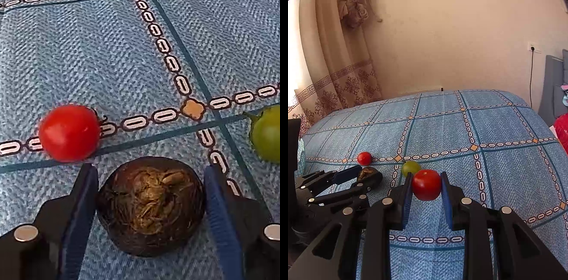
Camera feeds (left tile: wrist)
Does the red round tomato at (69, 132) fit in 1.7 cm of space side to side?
no

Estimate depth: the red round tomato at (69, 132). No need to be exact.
about 13 cm

